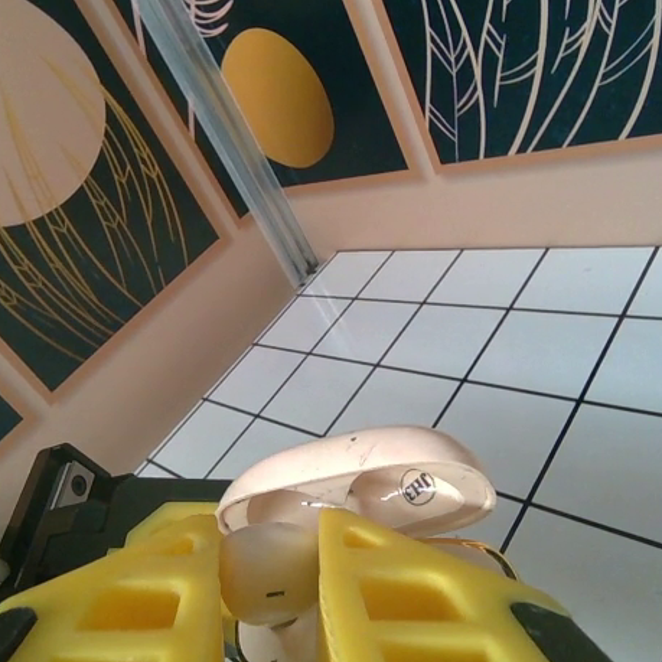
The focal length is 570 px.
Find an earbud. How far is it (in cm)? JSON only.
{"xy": [270, 561], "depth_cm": 8.6}
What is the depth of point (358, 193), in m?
0.727
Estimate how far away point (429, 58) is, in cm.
54.4
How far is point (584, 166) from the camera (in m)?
0.518
